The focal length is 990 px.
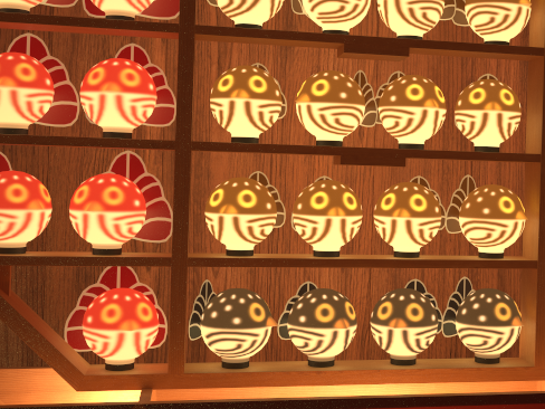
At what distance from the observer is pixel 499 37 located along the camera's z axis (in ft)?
6.52

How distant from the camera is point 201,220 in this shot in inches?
101

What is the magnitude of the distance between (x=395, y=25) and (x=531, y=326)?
69 centimetres

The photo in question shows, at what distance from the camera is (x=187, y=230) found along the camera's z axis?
75.9 inches

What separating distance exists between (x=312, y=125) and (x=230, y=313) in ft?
1.30

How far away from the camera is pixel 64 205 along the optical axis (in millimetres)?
2530

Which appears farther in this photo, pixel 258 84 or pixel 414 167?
pixel 414 167

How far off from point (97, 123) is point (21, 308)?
37 cm

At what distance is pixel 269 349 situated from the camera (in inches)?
102

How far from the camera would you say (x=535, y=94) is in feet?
6.61

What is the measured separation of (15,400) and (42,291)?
0.45 metres

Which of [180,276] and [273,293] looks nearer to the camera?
[180,276]

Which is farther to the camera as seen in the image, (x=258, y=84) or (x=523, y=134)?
(x=523, y=134)

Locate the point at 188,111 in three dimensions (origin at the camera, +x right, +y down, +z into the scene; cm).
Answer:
(-16, -18, 192)

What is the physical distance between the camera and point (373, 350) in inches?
102

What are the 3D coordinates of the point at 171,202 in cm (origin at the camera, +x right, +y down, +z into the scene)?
(-25, -1, 255)

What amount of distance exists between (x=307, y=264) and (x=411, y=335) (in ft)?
0.83

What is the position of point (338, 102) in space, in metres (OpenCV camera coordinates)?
(0.13, -0.20, 1.93)

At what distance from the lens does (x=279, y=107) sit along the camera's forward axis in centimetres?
196

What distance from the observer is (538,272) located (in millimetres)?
1984

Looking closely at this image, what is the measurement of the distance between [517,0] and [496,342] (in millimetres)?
700
